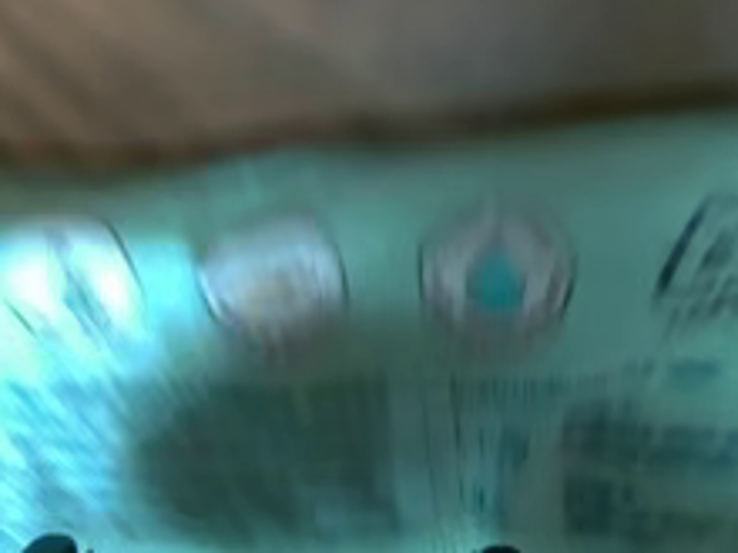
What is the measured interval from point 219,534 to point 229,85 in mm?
48

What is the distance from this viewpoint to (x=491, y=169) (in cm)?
10.5

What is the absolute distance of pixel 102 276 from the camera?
0.111 meters

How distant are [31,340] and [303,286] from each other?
0.032 meters

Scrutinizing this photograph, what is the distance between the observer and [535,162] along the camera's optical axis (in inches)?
4.11

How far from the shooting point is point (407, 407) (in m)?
0.108

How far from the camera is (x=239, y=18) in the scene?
11.2cm

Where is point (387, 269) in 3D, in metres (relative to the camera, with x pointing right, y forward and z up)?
(0.002, 0.104, 0.001)

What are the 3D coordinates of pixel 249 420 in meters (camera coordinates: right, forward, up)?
(-0.012, 0.112, -0.015)

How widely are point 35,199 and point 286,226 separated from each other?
0.117 feet

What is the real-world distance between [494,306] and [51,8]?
0.191 feet

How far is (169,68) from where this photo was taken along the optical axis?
4.54 inches

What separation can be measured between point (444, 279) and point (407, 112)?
19 mm

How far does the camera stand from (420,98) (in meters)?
0.110

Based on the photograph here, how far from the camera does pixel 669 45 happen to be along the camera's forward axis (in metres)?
0.104

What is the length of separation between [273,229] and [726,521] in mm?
51

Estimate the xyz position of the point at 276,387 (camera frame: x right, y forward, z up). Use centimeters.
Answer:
(-0.9, 11.0, -1.1)

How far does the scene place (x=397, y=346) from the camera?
10.6 centimetres
